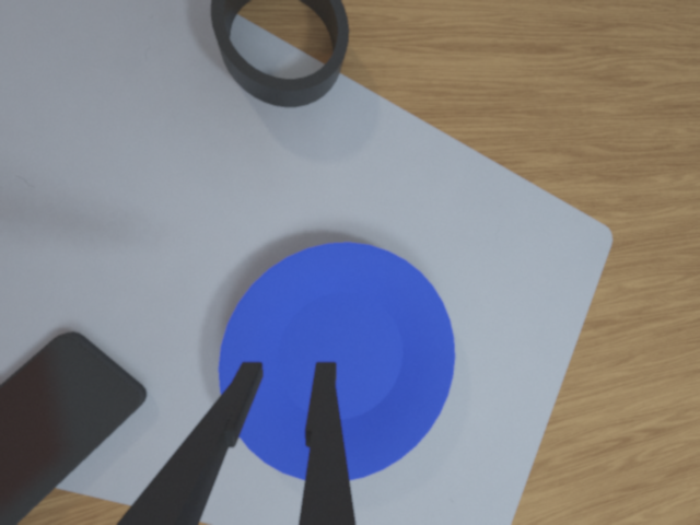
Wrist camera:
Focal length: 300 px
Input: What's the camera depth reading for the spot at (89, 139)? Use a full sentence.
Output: The distance between the camera and the spot at (89, 139) comes out to 0.206 m.
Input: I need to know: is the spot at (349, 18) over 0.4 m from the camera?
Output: No
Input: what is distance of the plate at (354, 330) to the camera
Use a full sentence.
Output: Along the camera's viewing axis, the plate at (354, 330) is 0.241 m out.
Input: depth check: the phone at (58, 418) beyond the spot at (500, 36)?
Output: No
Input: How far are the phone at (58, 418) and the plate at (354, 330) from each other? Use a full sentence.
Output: The Euclidean distance from the phone at (58, 418) to the plate at (354, 330) measures 0.202 m.
